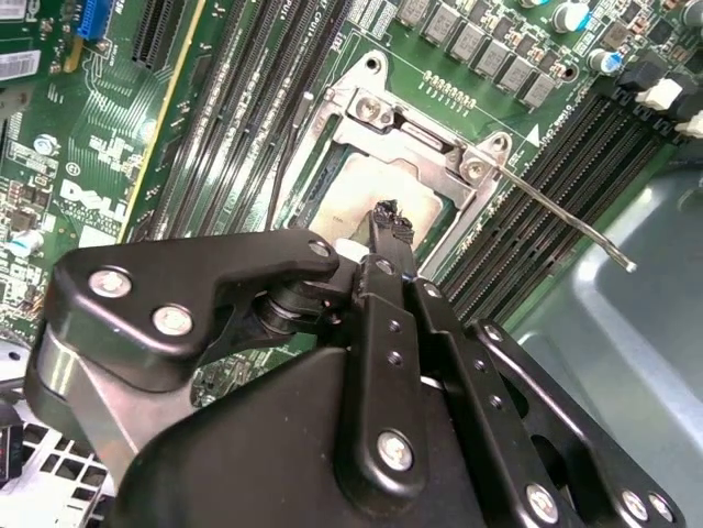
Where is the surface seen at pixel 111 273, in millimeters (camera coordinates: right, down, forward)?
(-39, 2, 71)

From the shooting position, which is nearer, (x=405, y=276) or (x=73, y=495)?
(x=405, y=276)

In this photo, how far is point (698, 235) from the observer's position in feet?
0.499

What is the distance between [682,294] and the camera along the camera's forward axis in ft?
0.486

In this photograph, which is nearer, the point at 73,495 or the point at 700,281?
the point at 700,281

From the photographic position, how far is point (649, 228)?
6.77 inches

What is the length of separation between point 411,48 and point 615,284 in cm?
12.2

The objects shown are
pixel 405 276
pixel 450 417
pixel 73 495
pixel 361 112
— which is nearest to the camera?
pixel 450 417

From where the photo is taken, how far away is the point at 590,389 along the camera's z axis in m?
0.160

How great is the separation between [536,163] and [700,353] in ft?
0.274

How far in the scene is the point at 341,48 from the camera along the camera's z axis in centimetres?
14.7

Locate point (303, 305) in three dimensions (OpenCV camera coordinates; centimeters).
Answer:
(-1.2, 1.1, 11.1)

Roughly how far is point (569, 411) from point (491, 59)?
0.111 metres

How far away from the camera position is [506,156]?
0.166 meters

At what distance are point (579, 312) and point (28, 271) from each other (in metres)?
0.237

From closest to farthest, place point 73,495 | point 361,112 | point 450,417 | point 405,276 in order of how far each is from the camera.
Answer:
1. point 450,417
2. point 405,276
3. point 361,112
4. point 73,495

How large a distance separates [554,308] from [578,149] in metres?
0.070

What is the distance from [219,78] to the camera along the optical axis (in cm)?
14.9

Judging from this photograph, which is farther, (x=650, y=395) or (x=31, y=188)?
(x=31, y=188)

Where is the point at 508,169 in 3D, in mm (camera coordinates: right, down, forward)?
(62, -36, 169)

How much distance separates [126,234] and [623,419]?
18.0cm

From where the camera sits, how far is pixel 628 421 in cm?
14.2

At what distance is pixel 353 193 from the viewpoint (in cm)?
16.6
